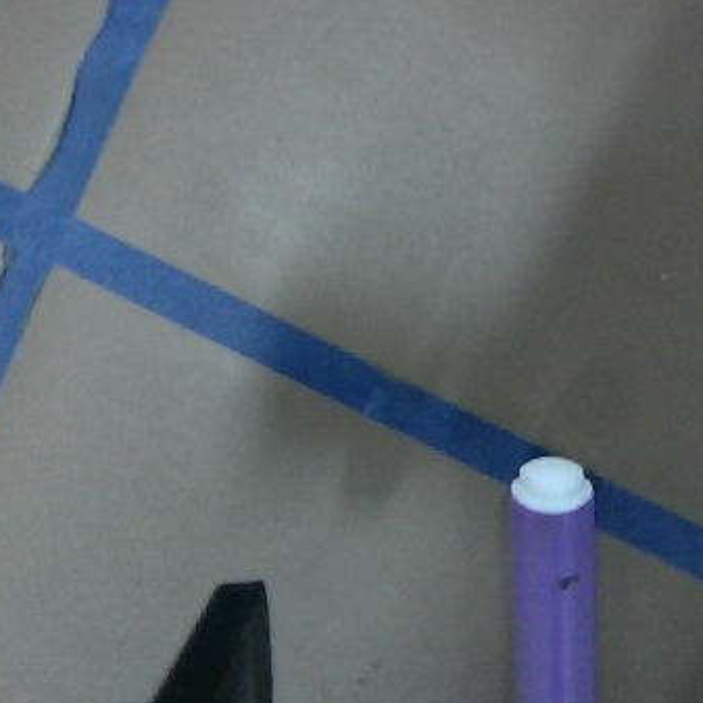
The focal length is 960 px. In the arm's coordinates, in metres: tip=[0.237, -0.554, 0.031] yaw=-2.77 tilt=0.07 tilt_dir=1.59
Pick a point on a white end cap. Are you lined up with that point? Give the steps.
White end cap: at (549, 487)
Spot straight below the gripper: (552, 542)
Offset right in the picture ≈ 0.000 m
Offset up in the picture ≈ 0.010 m
Picture right, in the arm's axes = (cos(yaw), sin(yaw)) = (cos(-2.77), sin(-2.77)) = (-0.932, -0.363)
Picture up, in the arm's axes = (-sin(yaw), cos(yaw)) = (0.363, -0.932)
Move = offset right · picture right + offset up · picture up = 0.000 · (-0.932, -0.363) + 0.010 · (0.363, -0.932) = (0.004, -0.009) m
New position = tip + move = (0.237, -0.554) + (0.004, -0.009) = (0.241, -0.563) m
Distance to move = √(0.004² + (-0.009)²) = 0.010 m
Lined up (within 0.02 m)? 0.010 < 0.02, so yes
